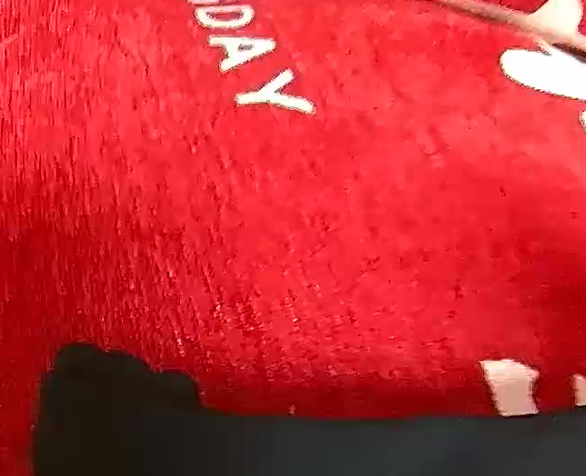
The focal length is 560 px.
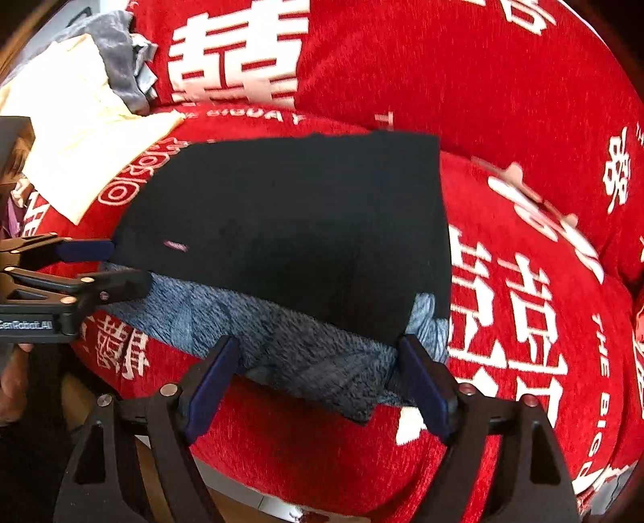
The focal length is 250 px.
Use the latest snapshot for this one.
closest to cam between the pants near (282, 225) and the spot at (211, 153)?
The pants near (282, 225) is nearer the lens.
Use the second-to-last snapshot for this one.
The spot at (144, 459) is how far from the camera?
Its depth is about 0.106 m.
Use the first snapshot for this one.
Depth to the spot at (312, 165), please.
About 0.223 m.
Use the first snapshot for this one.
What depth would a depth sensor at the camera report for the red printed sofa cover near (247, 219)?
Roughly 0.198 m from the viewpoint.
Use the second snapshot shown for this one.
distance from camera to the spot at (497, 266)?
Its depth is about 0.205 m.
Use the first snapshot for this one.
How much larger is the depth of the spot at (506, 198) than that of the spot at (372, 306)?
It's 0.054 m deeper.
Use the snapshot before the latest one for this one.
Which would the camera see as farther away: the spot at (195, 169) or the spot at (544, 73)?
The spot at (544, 73) is further away.
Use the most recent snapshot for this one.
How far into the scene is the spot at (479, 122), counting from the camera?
Looks like 0.279 m.
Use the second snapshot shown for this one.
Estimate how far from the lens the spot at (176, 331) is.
0.123 m or so.
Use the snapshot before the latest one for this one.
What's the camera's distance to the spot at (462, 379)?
The depth is 0.177 m.
